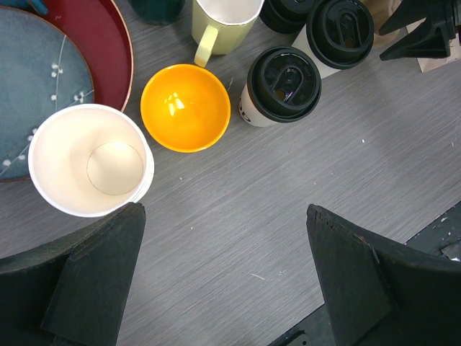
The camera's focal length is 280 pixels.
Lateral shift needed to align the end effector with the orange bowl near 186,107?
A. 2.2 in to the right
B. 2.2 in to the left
B.
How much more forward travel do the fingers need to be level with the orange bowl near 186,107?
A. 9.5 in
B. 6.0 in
A.
